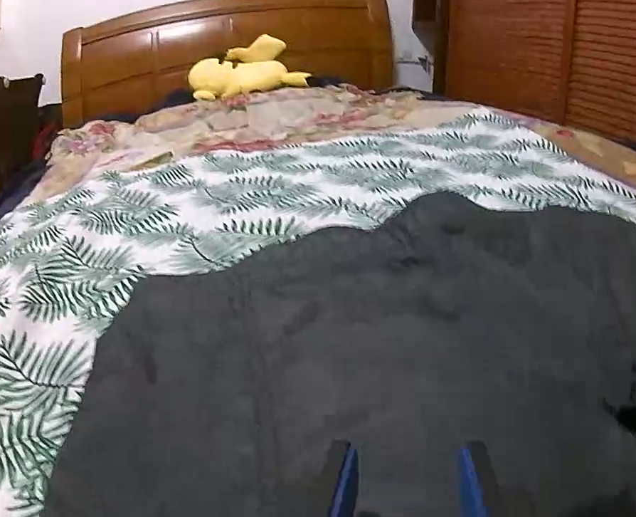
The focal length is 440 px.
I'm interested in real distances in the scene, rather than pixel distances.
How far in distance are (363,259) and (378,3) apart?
6.376ft

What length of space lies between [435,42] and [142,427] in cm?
183.9

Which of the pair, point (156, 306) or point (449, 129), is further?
point (449, 129)

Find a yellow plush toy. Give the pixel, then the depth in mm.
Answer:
(245,75), 1586 mm

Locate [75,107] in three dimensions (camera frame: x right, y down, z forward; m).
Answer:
(-1.045, -0.673, 1.574)

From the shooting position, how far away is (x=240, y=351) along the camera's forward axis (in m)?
0.235

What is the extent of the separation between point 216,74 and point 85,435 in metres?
1.624

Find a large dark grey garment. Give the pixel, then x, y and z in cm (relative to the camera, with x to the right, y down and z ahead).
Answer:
[401, 339], at (4.4, 4.3, 22.8)

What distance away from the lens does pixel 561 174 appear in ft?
2.149

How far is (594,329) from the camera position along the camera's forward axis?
0.740 feet

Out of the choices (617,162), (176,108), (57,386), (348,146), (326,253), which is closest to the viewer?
(57,386)

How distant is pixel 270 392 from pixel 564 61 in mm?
1251

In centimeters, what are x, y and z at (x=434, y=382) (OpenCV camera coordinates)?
(5.3, 5.7, 19.0)

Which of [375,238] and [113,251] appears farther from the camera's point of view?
[113,251]

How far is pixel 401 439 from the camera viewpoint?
161mm

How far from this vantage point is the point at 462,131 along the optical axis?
36.63 inches

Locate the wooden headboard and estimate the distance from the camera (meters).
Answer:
(230, 40), 1.677 meters

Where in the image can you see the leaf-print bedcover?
(24, 310)

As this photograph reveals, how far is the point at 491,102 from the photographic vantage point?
1.411 metres

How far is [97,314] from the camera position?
1.220ft

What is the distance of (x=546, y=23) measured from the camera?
1057 millimetres
